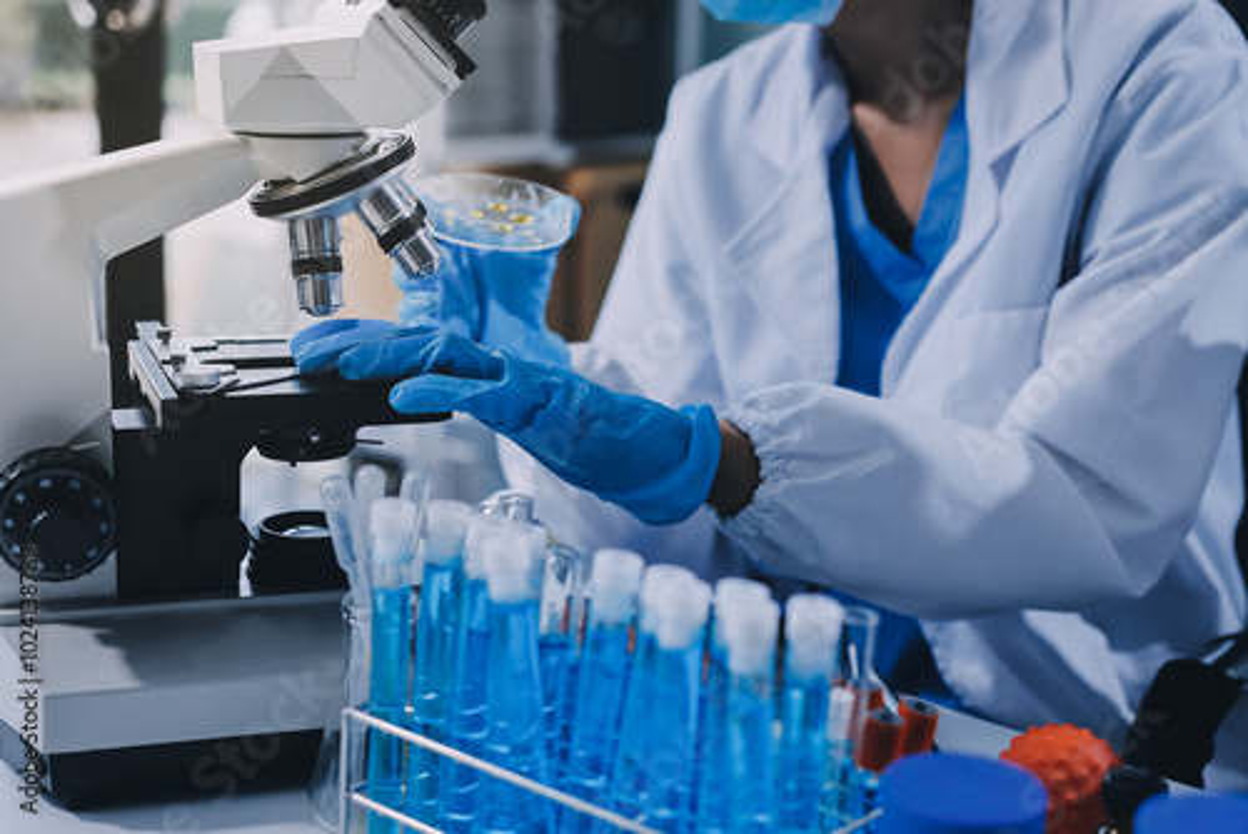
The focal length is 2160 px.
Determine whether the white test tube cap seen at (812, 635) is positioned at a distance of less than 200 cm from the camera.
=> Yes.
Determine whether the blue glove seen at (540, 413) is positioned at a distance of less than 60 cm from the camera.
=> No.
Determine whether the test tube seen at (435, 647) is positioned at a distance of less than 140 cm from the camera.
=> Yes.
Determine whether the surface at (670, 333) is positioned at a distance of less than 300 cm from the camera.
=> Yes.
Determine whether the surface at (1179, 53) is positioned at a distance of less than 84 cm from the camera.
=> No.
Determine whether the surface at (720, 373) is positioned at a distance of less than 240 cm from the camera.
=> Yes.
